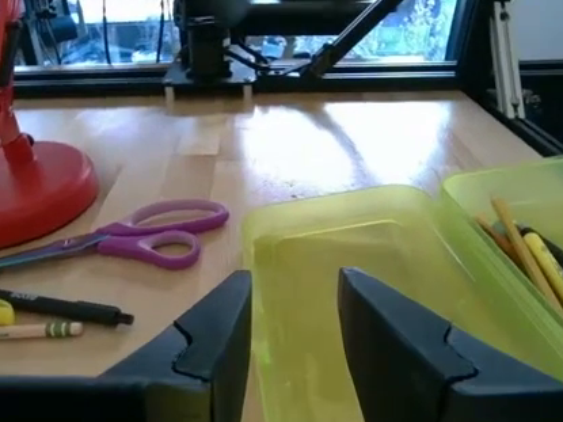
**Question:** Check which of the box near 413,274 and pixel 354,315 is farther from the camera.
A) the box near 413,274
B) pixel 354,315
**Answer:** A) the box near 413,274

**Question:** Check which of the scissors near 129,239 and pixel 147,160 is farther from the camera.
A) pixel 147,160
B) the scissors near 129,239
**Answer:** A) pixel 147,160

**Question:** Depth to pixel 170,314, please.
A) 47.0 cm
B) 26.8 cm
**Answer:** B) 26.8 cm

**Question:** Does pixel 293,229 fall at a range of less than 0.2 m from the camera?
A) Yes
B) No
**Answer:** B) No

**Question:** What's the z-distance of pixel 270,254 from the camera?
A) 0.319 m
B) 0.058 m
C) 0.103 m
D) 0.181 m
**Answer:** A) 0.319 m

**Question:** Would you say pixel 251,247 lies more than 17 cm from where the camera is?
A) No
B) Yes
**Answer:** B) Yes

